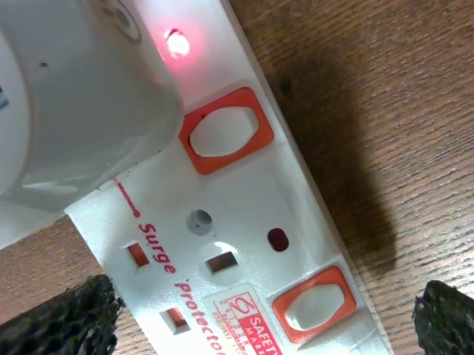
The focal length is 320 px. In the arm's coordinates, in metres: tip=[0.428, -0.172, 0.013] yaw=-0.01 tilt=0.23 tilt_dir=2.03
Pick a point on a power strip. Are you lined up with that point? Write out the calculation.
Power strip: at (224, 227)
Going straight down, the gripper lands at: (270, 294)
Error right in the picture ≈ -0.011 m
Error up in the picture ≈ 0.024 m
Picture right, in the arm's axes = (cos(yaw), sin(yaw)) = (cos(-0.01), sin(-0.01)) = (1.000, -0.010)
Picture up, in the arm's axes = (-sin(yaw), cos(yaw)) = (0.010, 1.000)
Move = error right × picture right + error up × picture up = -0.011 × (1.000, -0.010) + 0.024 × (0.010, 1.000) = (-0.011, 0.024) m
New position = tip + move = (0.428, -0.172) + (-0.011, 0.024) = (0.417, -0.148) m
Distance to move = √((-0.011)² + 0.024²) = 0.026 m
Lined up (within 0.02 m)? 0.026 ≥ 0.02, so no
